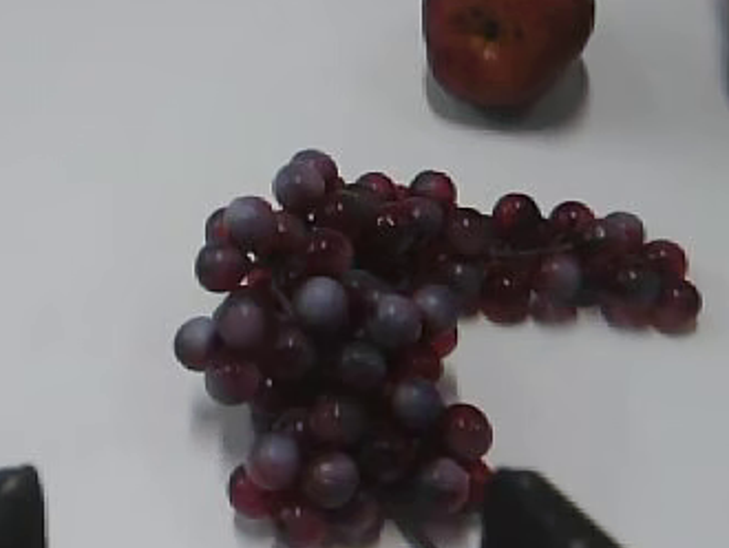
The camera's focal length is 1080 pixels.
* **grapes position in the image:** [332, 361]
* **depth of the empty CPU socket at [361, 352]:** empty CPU socket not visible
